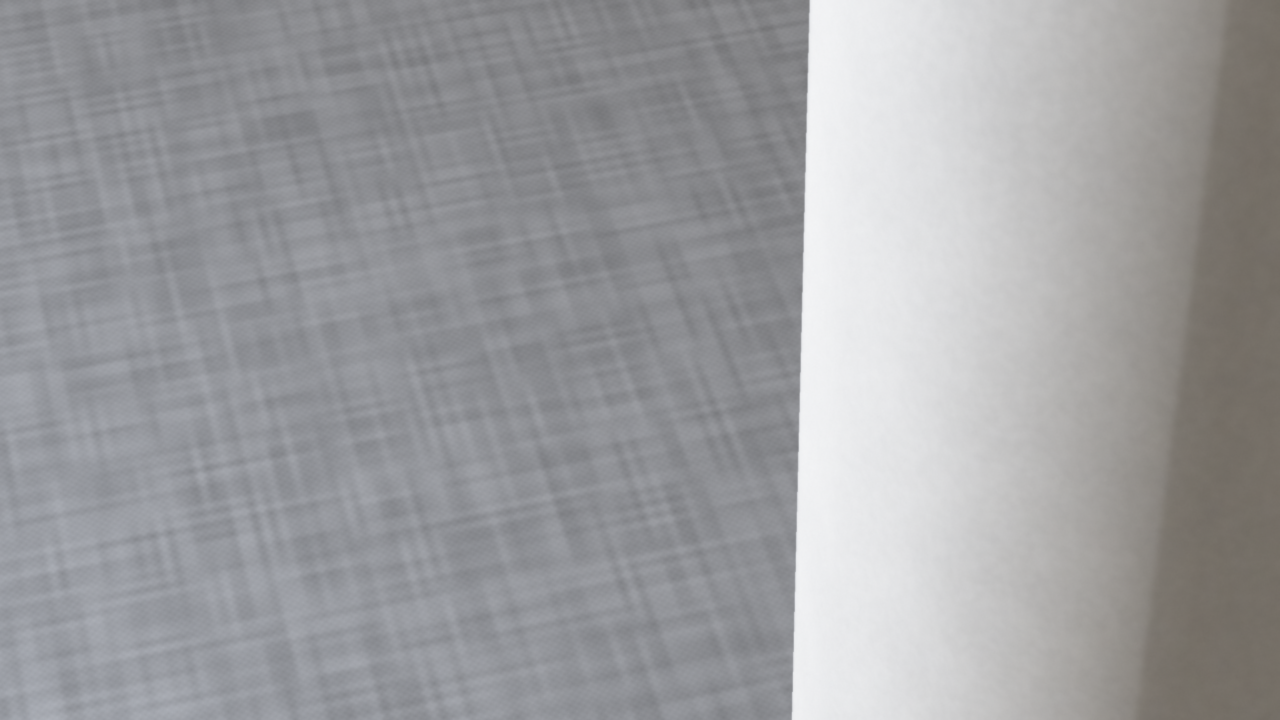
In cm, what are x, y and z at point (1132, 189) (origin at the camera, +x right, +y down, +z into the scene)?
(3.6, -1.3, 24.0)

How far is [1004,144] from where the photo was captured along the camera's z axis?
243 mm

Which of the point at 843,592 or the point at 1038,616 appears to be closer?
the point at 1038,616

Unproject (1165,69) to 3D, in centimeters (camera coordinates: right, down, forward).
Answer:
(3.7, -2.1, 23.2)

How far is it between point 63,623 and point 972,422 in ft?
2.609

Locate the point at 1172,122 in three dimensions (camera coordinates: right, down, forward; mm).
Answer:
(38, -17, 235)

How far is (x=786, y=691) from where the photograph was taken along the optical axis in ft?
3.306

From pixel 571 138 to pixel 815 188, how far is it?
0.911 m

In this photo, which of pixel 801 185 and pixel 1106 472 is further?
pixel 801 185

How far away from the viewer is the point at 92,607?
103.1 cm

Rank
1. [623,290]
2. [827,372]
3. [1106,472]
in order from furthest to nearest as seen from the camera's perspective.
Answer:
[623,290]
[827,372]
[1106,472]

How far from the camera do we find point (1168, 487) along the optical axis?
25.7 centimetres

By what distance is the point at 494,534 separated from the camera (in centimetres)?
105.3

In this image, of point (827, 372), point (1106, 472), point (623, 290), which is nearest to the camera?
point (1106, 472)

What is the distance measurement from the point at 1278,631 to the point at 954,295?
1.57 inches

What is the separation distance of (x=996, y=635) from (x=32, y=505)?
2.682ft

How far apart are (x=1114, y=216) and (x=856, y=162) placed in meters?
0.026

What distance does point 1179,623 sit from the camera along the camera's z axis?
0.267m

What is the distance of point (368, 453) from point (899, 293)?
822 millimetres

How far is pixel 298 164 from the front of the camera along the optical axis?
3.862 ft

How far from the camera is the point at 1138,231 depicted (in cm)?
24.2

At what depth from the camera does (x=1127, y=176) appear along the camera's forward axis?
0.240m
